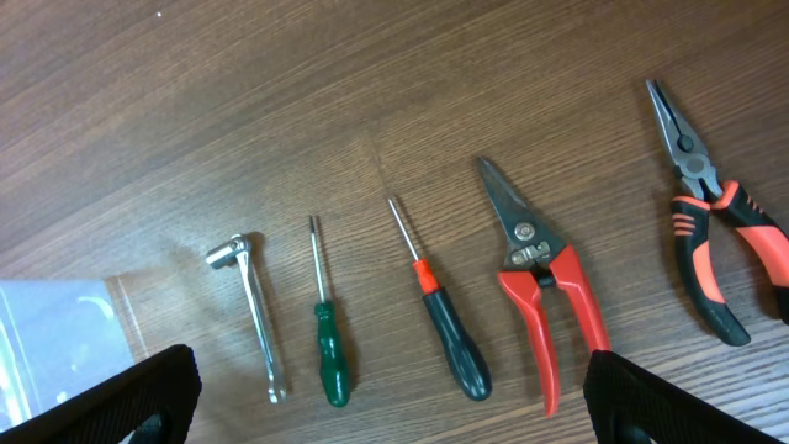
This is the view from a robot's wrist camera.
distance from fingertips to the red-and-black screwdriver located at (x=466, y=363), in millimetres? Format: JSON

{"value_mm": 178}

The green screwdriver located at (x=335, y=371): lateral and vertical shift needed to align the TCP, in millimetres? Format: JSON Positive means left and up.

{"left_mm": 39, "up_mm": -139}

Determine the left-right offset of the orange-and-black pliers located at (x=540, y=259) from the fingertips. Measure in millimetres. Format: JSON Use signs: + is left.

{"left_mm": -95}

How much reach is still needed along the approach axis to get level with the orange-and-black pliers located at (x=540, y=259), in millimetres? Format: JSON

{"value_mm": 153}

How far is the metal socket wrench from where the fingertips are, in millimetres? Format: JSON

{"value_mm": 244}

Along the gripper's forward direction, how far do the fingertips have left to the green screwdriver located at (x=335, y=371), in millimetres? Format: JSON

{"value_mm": 137}

